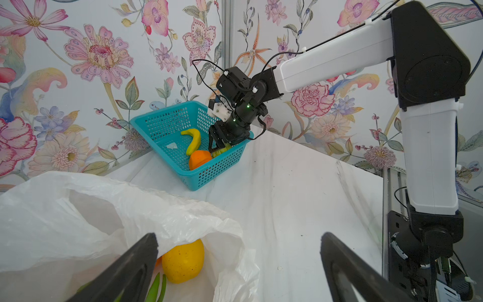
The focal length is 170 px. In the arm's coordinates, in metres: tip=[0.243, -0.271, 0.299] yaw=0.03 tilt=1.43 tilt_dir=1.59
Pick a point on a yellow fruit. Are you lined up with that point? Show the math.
Yellow fruit: pixel (183, 261)
Spot straight below the gripper: below the image
Offset right in the image: about -0.082 m
Offset up in the image: about 0.087 m
Image right, in the arm's axes = (cos(yaw), sin(yaw)) = (cos(0.03), sin(0.03)) = (1.000, 0.030)
Image up, in the arm's axes = (-sin(yaw), cos(yaw)) = (-0.030, 1.000)
Move = offset right * image right + offset up * image up = -0.082 * (1.000, 0.030) + 0.087 * (-0.030, 1.000) = (-0.085, 0.085) m
Target = tip + move = (0.243, -0.271) + (-0.085, 0.085) = (0.158, -0.186) m
Length of the move = sqrt((-0.085)^2 + 0.085^2) = 0.120 m
Lined up (within 0.02 m)? 0.120 >= 0.02, so no
